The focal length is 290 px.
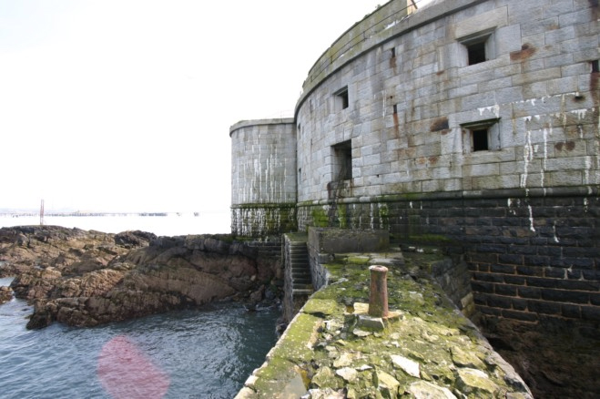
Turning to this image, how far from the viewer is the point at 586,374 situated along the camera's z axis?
5418 mm

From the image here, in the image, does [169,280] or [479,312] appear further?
[169,280]

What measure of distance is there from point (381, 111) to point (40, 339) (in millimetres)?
15361

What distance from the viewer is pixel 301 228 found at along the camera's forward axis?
14500 mm

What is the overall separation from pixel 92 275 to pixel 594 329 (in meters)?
18.5

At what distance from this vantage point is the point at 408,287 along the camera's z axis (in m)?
4.83

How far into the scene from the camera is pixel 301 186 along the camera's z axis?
1491cm

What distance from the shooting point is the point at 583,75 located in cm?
600

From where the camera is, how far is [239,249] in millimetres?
17062

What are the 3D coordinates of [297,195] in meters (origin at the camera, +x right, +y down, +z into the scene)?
(-0.17, -0.25, 17.56)

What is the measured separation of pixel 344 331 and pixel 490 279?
534 cm

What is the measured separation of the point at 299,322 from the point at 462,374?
6.04 feet

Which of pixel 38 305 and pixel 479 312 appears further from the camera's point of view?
pixel 38 305

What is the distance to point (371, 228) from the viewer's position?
935 centimetres

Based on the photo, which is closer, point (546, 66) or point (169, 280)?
point (546, 66)

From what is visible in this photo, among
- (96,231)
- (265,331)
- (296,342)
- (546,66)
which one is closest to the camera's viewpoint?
(296,342)

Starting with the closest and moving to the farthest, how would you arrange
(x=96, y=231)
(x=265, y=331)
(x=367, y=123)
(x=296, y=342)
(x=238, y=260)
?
(x=296, y=342)
(x=367, y=123)
(x=265, y=331)
(x=238, y=260)
(x=96, y=231)

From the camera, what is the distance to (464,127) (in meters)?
7.47

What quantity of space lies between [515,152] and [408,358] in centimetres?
604

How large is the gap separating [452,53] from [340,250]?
19.3 feet

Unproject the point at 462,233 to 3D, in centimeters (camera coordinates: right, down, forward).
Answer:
(414, 87, 739)

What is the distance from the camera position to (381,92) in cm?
900

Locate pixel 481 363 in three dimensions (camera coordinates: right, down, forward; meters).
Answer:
(1.79, 1.62, 2.87)
